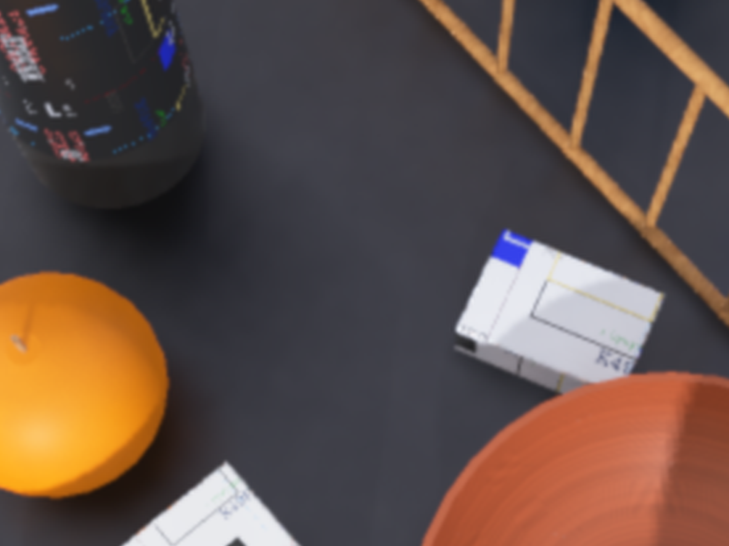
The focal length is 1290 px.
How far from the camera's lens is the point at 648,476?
1.535 ft

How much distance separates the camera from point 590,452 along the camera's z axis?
463mm

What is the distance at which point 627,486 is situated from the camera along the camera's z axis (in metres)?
0.468

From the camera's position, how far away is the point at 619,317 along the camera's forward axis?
1.584 feet

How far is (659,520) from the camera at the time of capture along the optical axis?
1.537 ft

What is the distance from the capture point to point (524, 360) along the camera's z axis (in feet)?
1.580
